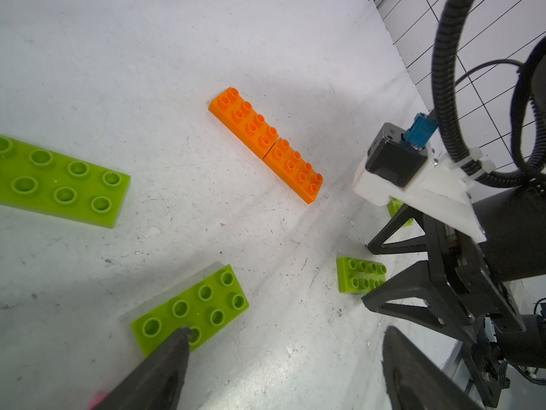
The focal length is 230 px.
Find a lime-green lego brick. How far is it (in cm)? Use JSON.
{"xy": [14, 174], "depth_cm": 11.4}
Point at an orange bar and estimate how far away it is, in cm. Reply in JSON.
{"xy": [232, 110], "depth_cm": 20.9}
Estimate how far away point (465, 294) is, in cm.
15.2
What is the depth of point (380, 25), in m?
0.596
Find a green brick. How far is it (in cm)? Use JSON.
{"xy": [362, 275], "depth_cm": 23.1}
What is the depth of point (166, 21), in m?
0.211
